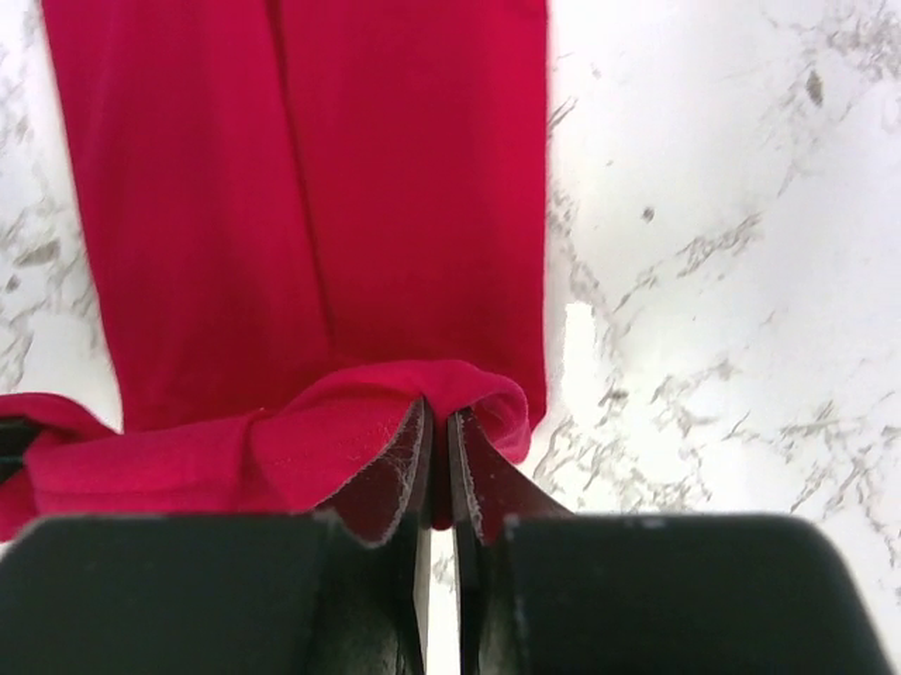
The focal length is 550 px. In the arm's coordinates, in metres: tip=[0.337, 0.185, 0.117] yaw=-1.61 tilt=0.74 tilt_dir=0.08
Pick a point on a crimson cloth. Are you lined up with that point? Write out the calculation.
Crimson cloth: at (311, 175)
Where the gripper would land if it went straight down: (440, 415)
Error right in the image ≈ -0.068 m
Error up in the image ≈ 0.080 m
Image right, in the arm's axes = (cos(yaw), sin(yaw)) = (cos(-1.61), sin(-1.61)) = (-0.039, -0.999)
Image up, in the arm's axes = (-sin(yaw), cos(yaw)) = (0.999, -0.039)
Move = error right × image right + error up × image up = -0.068 × (-0.039, -0.999) + 0.080 × (0.999, -0.039) = (0.083, 0.065) m
Goal = tip + move = (0.337, 0.185) + (0.083, 0.065) = (0.420, 0.250) m
Length of the move = √(0.083² + 0.065²) = 0.105 m
Lined up (within 0.02 m)? 0.105 ≥ 0.02, so no
